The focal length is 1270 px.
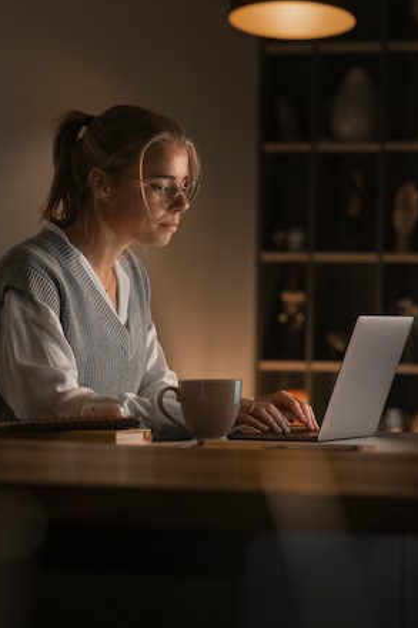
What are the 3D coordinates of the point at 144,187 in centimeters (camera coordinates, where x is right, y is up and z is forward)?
(-13, 25, 255)

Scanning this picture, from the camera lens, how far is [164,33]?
5.13 metres

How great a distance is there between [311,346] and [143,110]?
2.79m

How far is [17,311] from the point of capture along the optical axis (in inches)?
87.6

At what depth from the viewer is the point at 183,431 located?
7.11ft

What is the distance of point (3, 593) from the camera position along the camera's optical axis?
2.80 feet

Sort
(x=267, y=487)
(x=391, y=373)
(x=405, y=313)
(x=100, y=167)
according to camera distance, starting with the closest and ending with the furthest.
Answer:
(x=267, y=487), (x=391, y=373), (x=100, y=167), (x=405, y=313)

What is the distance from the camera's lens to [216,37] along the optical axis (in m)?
5.43

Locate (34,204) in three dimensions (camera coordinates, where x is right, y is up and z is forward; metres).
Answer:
(-0.59, 0.37, 4.31)

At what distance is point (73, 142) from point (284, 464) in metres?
1.83

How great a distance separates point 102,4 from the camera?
15.4 feet

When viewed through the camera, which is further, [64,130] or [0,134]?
[0,134]

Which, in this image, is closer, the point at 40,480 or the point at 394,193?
the point at 40,480

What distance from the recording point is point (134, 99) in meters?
4.92

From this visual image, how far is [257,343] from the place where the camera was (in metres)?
5.36

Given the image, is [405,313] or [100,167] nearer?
[100,167]

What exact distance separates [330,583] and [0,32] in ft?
11.4

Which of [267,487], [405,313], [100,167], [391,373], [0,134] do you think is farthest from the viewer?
[405,313]

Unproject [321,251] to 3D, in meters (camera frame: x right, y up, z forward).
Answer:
(0.48, 0.27, 5.41)

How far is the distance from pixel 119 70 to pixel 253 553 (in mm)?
4136

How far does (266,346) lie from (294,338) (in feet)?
0.42

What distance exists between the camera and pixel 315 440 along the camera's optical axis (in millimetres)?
1991

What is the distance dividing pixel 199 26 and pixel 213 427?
3.67 metres
